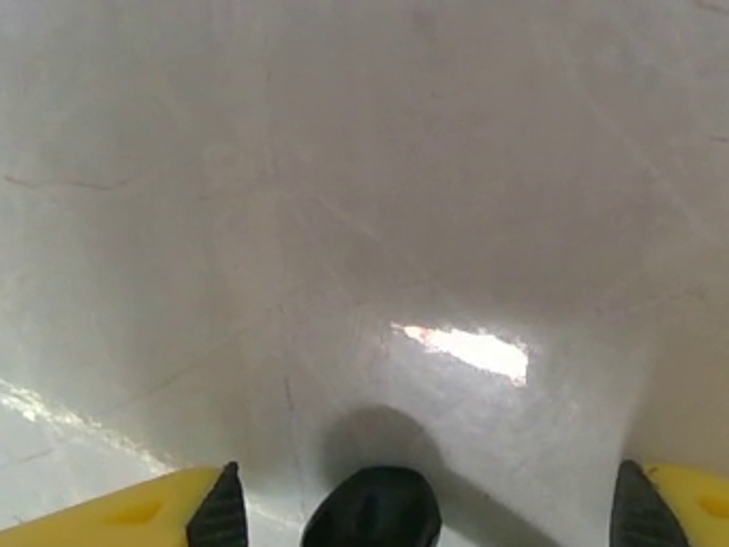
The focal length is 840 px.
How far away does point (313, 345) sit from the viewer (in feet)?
0.30

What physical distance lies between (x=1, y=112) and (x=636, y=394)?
0.07 metres

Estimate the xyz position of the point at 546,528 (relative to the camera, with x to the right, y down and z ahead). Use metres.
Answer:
(0.021, 0.029, 0.098)

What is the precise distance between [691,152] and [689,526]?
0.03 m

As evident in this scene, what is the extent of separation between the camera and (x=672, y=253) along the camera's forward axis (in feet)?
0.26

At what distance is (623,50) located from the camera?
0.227ft

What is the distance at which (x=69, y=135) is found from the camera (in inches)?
3.24

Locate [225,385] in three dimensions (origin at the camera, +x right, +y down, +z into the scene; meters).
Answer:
(-0.015, 0.012, 0.095)

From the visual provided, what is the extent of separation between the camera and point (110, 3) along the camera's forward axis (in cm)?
7.5

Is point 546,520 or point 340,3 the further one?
point 546,520

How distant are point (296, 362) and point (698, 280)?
4.2 centimetres

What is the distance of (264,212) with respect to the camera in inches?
3.27

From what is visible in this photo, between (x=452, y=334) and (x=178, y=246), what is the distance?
1.15 inches

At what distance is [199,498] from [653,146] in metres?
0.05

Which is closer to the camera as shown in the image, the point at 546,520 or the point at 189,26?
the point at 189,26

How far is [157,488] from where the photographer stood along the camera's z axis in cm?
8.6

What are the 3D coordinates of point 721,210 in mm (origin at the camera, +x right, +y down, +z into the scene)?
(33, -6, 75)

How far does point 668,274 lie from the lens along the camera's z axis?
3.12 inches

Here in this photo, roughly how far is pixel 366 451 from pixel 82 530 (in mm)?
32

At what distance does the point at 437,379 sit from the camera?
0.09m

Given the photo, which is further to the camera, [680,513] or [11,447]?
[11,447]
